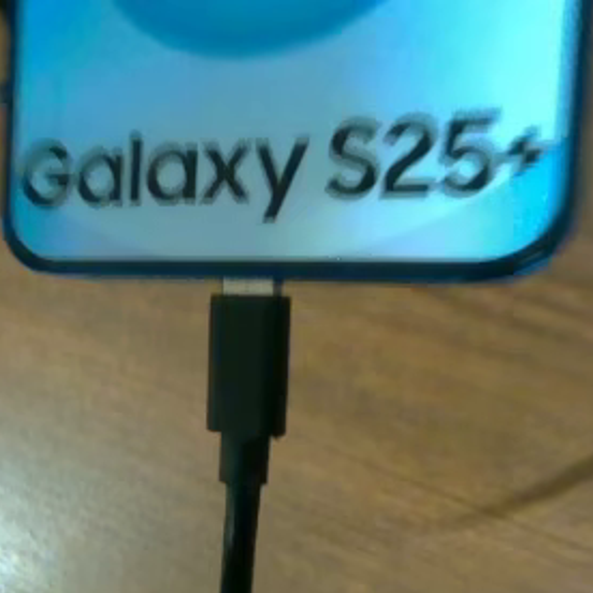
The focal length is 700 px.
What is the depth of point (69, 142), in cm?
9.6
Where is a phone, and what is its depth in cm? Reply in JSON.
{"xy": [254, 138], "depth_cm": 8.7}
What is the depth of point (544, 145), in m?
0.075
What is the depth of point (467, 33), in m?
0.078
